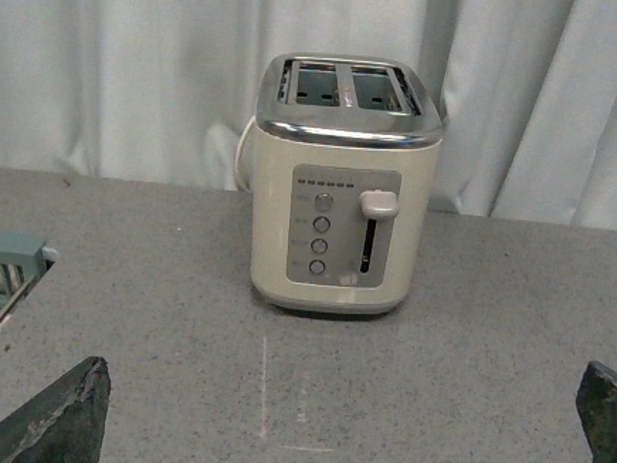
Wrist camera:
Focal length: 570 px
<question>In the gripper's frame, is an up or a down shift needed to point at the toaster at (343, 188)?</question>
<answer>down</answer>
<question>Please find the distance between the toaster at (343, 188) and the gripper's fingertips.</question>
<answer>34.9 centimeters</answer>
